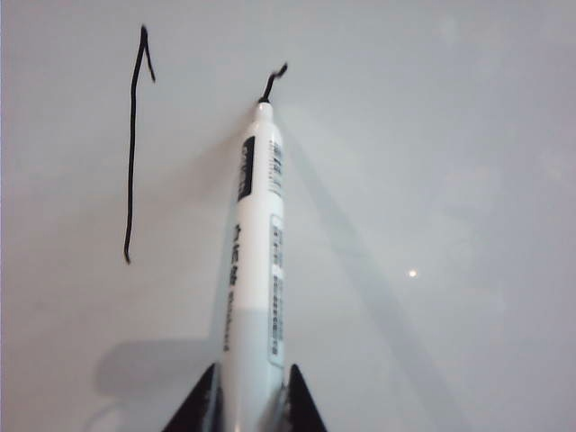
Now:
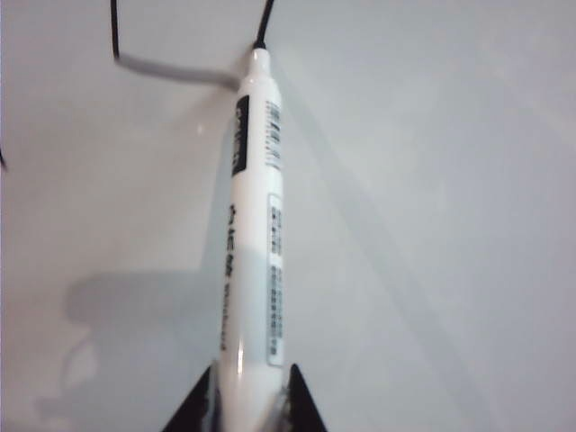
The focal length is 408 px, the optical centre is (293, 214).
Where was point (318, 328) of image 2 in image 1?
out of view
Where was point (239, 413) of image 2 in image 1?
moved
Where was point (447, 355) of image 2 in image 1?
out of view
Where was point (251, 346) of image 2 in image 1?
moved
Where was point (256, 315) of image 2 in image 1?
moved
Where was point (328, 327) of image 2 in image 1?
out of view
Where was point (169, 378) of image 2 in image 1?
out of view
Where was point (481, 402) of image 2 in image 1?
out of view
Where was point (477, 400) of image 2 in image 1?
out of view
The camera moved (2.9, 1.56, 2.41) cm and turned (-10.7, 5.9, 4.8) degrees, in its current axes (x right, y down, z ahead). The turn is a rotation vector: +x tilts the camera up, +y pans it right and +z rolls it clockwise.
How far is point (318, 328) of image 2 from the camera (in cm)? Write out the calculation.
Same point in image 1: out of view, so can't triangulate
Depth ≈ 22.0 cm
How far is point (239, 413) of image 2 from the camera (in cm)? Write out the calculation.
Same point in image 1: it moved, so can't triangulate
Depth ≈ 8.2 cm
